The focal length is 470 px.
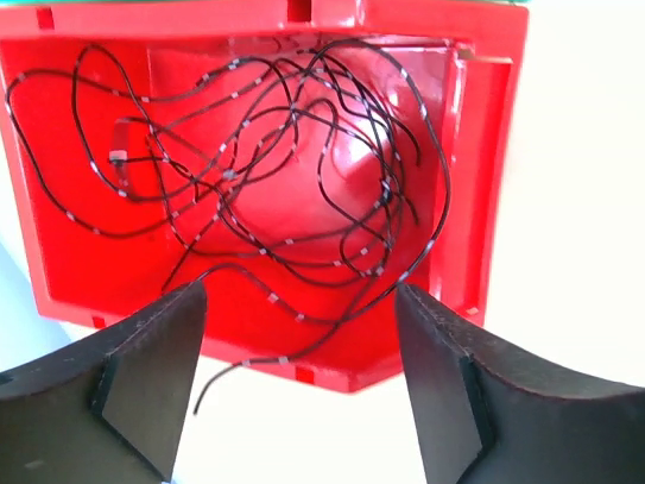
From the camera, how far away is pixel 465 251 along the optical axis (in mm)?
168

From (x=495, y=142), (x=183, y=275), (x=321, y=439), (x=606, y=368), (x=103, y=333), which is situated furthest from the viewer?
(x=321, y=439)

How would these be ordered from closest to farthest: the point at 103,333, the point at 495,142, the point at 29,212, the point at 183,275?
1. the point at 103,333
2. the point at 495,142
3. the point at 29,212
4. the point at 183,275

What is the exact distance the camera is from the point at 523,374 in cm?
7.7

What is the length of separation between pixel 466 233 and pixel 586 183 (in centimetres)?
5.7

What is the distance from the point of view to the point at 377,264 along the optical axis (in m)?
0.214

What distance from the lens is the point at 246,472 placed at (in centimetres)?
30.8

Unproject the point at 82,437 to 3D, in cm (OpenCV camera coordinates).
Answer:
(-3.8, 3.1, 7.3)

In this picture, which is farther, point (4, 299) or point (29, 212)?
point (4, 299)

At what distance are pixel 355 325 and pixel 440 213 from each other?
2.16 inches

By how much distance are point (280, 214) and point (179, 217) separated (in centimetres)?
5.8

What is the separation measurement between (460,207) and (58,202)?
0.158m

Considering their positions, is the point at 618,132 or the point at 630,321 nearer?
the point at 618,132

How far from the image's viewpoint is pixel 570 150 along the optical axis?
179 mm

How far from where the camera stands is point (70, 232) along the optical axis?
19.6 cm

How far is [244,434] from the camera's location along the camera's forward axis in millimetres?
296

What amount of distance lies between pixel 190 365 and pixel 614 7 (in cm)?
18.4

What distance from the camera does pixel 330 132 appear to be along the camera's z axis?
0.206 metres

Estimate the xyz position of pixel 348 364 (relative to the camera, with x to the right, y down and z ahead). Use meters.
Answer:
(0.009, 0.042, 0.160)

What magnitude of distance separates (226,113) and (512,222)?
139 mm

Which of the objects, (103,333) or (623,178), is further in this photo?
(623,178)

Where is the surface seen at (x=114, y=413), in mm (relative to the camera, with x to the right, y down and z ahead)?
(-38, 31, 85)

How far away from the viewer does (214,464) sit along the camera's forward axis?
31.7cm
